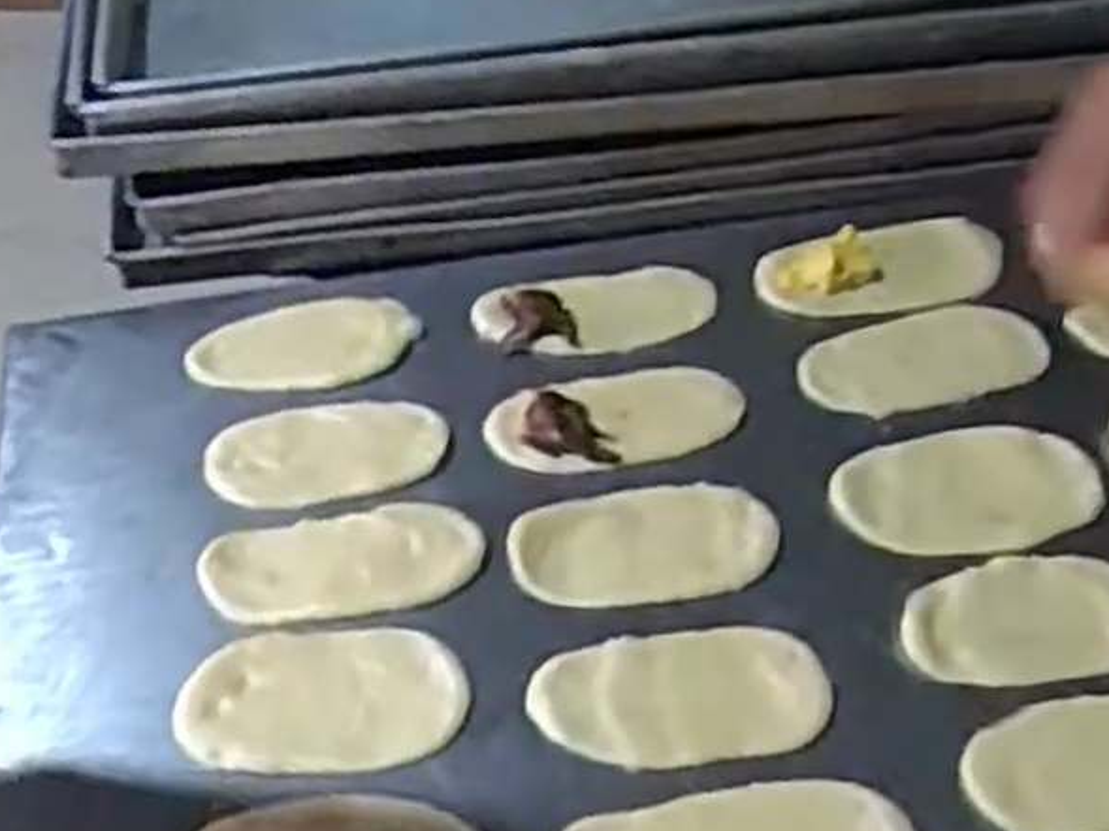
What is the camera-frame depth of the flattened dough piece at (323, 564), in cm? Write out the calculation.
Opposite edges: (202, 592), (485, 540)
Actual size across the line of sight ≈ 12.7 cm
Size in pixels = √((485 - 202)² + (592 - 540)²) = 288 px
Focal length ≈ 1400 px
Distance from the camera = focal length · actual size / size in pixels = 1400 · 12.7 / 288 = 61.7 cm
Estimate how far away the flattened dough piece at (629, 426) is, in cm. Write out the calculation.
Opposite edges: (483, 439), (745, 399)
Actual size across the line of sight ≈ 12.5 cm
Size in pixels = √((745 - 483)² + (439 - 399)²) = 265 px
Distance from the camera = focal length · actual size / size in pixels = 1400 · 12.5 / 265 = 66.0 cm
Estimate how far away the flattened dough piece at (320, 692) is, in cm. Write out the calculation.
Opposite edges: (173, 703), (470, 703)
Actual size across the line of sight ≈ 12.2 cm
Size in pixels = 470 - 173 = 297 px
Distance from the camera = focal length · actual size / size in pixels = 1400 · 12.2 / 297 = 57.5 cm
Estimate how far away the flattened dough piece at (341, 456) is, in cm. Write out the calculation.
Opposite edges: (204, 476), (448, 429)
Actual size across the line of sight ≈ 11.6 cm
Size in pixels = √((448 - 204)² + (476 - 429)²) = 248 px
Distance from the camera = focal length · actual size / size in pixels = 1400 · 11.6 / 248 = 65.5 cm
